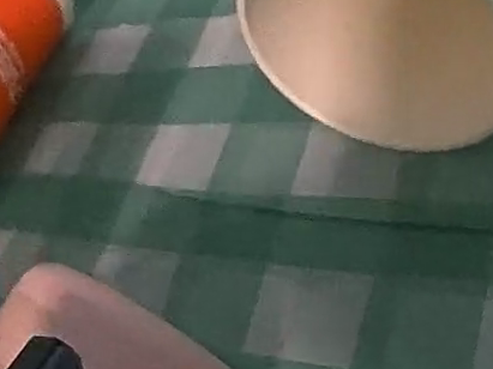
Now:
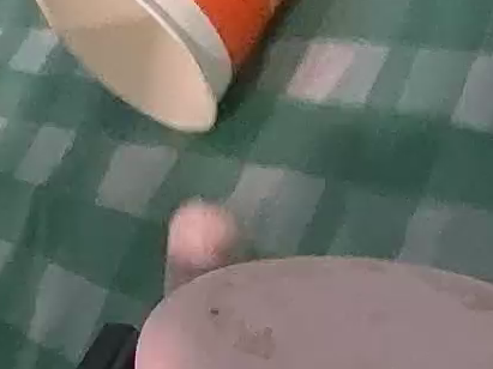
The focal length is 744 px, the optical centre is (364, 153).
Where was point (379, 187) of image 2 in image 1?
[79, 239]
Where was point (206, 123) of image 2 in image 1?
out of view
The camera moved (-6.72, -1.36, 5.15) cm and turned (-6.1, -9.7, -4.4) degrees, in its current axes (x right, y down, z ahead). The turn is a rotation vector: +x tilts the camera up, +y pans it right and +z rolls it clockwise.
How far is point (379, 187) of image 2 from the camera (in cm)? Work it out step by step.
Same point in image 1: (79, 239)
Lens distortion: too large to triangulate
Estimated depth ≈ 23.1 cm
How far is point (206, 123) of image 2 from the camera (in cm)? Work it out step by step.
Same point in image 1: out of view, so can't triangulate
Estimated depth ≈ 27.4 cm
